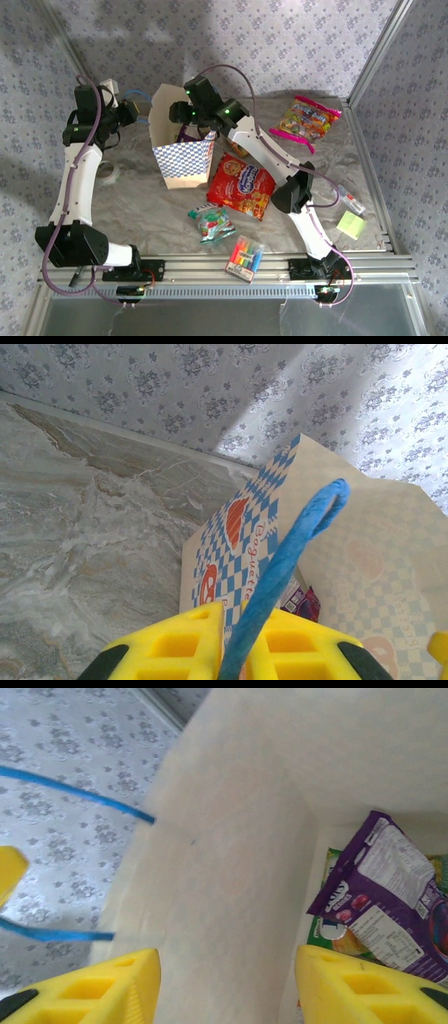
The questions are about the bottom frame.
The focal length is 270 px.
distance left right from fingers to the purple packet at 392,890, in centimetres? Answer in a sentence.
To be in line with the purple packet at 392,890, the fingertips should slide 15.5 cm right.
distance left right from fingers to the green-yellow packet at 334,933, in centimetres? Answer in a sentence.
To be in line with the green-yellow packet at 334,933, the fingertips should slide 12.7 cm right.
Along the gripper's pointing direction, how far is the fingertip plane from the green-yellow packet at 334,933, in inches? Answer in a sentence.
The green-yellow packet at 334,933 lies ahead of the gripper tips, along the gripper axis, by 7.0 in.
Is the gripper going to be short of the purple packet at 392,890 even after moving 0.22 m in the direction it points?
No.
